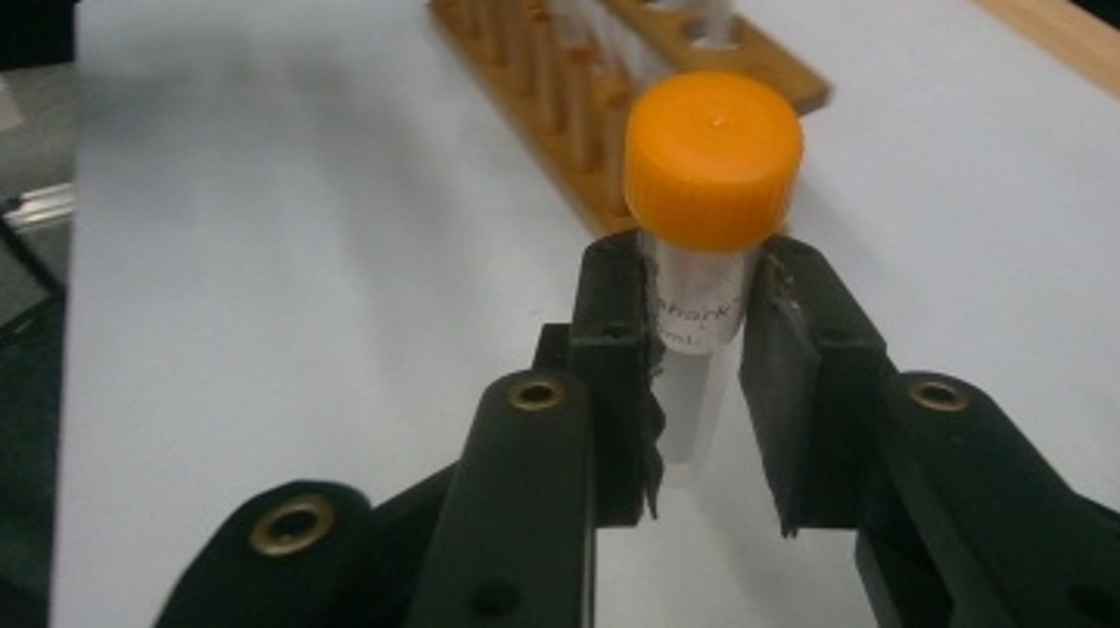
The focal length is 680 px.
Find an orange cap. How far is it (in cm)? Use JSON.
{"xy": [717, 141], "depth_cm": 6.2}
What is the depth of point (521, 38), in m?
0.307
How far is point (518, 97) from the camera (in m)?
0.329
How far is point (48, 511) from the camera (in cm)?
26.9
